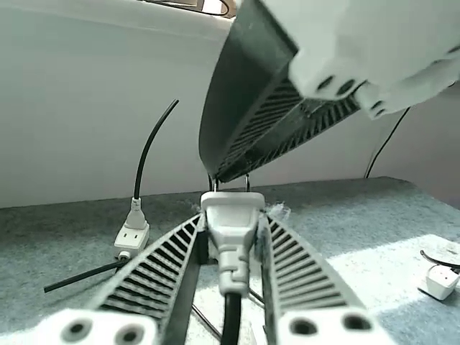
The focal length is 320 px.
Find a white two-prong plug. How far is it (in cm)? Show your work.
Pixel: (133, 235)
Endpoints: (122, 226), (148, 236)
Size in the image = sqrt((148 - 122)**2 + (236 - 226)**2) = 28 px
Physical size ~ 3.1 cm
Depth = focal length * physical size / size in the image = 320 * 3.1 / 28 = 35.4 cm
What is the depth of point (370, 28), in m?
0.07
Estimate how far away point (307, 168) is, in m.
0.64
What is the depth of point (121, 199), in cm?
47.2
